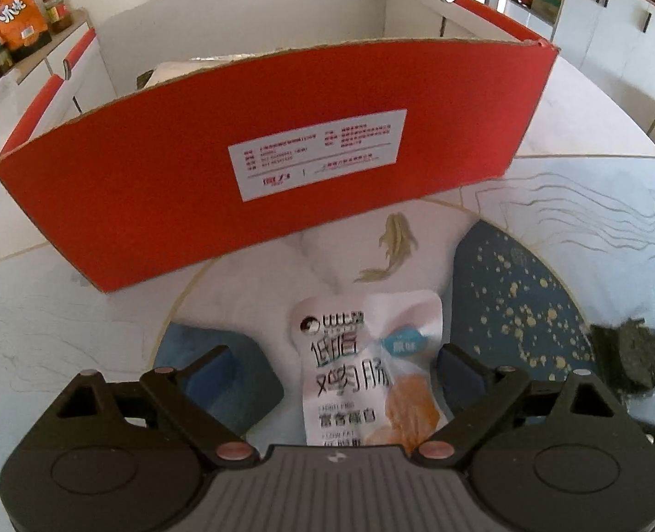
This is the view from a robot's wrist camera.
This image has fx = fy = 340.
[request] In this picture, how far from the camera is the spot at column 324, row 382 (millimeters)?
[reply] 152 mm
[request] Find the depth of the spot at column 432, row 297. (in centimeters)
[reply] 16.3 cm
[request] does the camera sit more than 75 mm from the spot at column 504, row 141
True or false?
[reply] true
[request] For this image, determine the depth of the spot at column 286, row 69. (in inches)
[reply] 4.2 in
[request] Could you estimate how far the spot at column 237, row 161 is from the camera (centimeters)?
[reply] 13.7 cm
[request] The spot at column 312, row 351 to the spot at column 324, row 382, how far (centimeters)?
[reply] 1.6 cm
